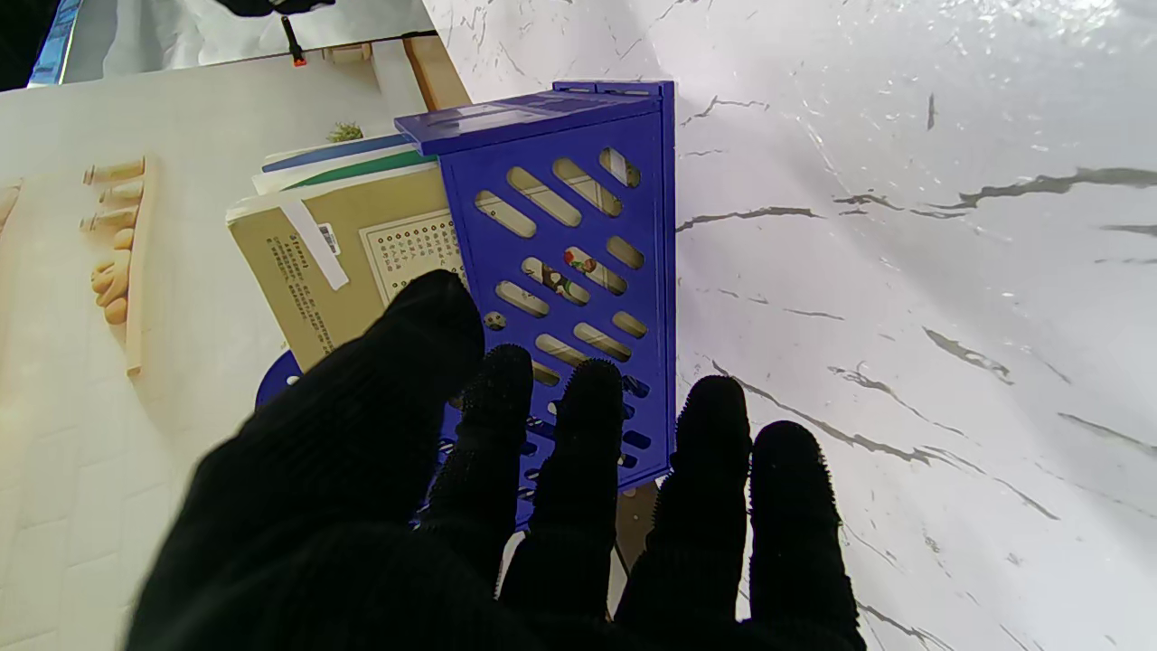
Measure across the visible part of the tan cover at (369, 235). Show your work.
Physical size ≈ 9.6 cm
Opposite edges: (262, 292), (445, 196)
Apparent size = sqrt((445 - 262)^2 + (292 - 196)^2) = 207 px
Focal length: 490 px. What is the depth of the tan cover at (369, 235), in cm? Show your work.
Depth = focal length * physical size / apparent size = 490 * 9.6 / 207 = 22.7 cm
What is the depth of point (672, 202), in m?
0.271
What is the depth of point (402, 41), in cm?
110.5
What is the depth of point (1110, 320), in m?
0.112
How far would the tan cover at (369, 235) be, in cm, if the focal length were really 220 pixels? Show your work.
Depth = focal length * physical size / apparent size = 220 * 9.6 / 207 = 10.2 cm
